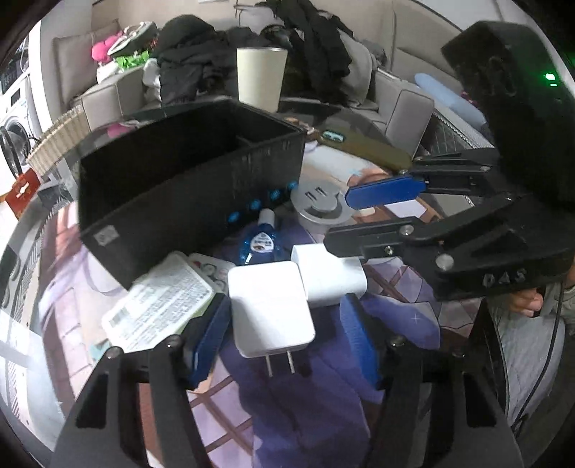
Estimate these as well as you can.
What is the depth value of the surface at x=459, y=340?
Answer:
Its depth is about 5.3in.
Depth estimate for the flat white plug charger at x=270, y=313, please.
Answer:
About 4.7in.
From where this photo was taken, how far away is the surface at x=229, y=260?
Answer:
It's roughly 6.6in from the lens.
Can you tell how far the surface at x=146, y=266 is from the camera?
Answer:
It's about 5.1in away.
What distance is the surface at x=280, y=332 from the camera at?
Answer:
Maybe 4.5in.
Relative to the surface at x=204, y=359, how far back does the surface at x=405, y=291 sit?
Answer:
Around 3.7in, I think.
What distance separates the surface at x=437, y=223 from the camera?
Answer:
Its depth is about 3.2in.
